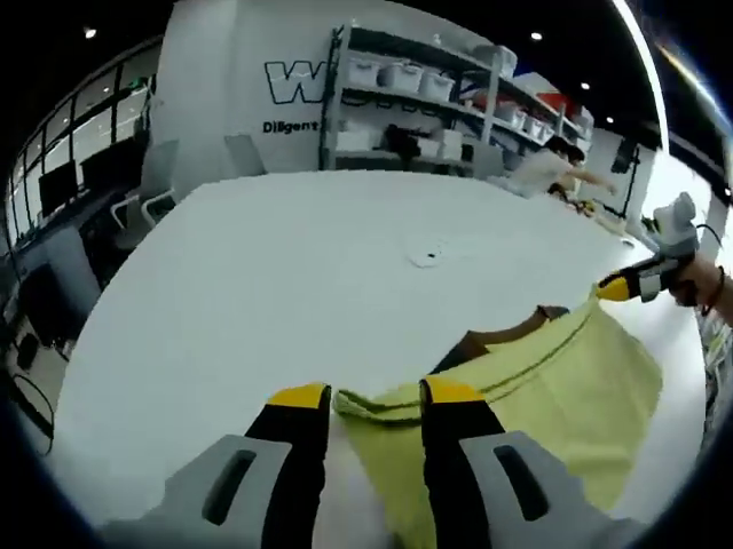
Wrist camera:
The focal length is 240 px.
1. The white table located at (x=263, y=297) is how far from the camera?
About 222 millimetres.
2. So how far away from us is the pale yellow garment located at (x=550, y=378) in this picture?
About 152 millimetres.
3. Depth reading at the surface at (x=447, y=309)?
About 230 millimetres.
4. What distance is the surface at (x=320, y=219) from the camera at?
About 393 millimetres.
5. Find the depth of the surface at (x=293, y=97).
About 1766 millimetres.
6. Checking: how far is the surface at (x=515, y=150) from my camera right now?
About 2873 millimetres.
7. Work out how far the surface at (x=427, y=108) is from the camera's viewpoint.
About 2255 millimetres.
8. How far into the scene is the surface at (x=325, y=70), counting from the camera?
About 1697 millimetres.
